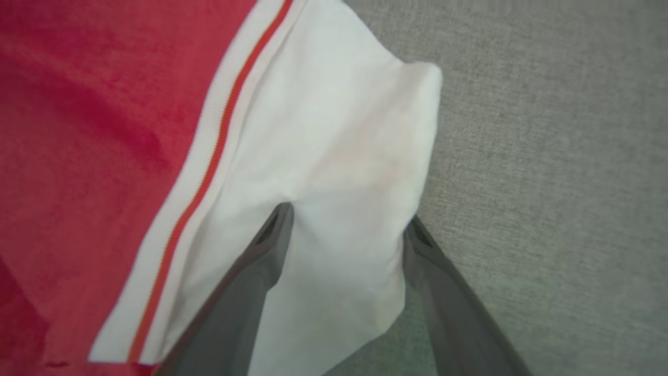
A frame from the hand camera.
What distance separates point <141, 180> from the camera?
4.0 in
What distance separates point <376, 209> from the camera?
3.5 in
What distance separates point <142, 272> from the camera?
3.9 in
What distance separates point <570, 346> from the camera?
3.5 in
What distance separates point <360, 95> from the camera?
3.8 in
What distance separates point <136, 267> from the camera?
3.9 in
